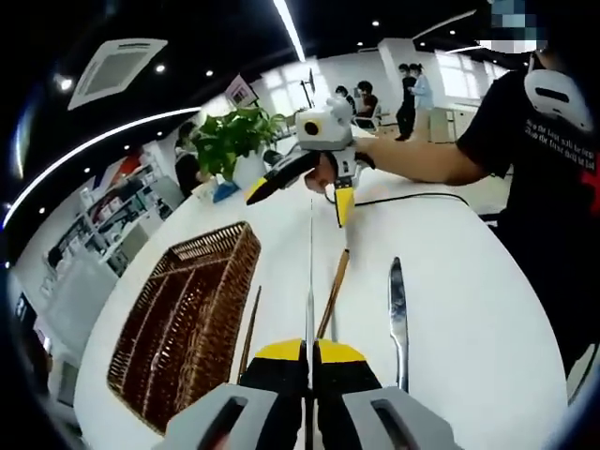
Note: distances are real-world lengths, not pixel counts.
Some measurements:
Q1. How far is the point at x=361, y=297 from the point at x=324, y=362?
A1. It comes to 0.143 meters.

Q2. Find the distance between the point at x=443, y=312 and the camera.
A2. I'd say 0.158 meters.

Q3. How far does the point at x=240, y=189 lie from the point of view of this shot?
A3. The camera is 0.713 meters from the point at x=240, y=189.

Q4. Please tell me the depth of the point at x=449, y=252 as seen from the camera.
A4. 0.210 meters from the camera.

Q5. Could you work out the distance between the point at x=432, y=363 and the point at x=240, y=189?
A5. Somewhere around 0.765 meters.

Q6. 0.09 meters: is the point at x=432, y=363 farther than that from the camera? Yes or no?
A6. Yes

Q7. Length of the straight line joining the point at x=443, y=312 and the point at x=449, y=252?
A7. It comes to 0.090 meters.

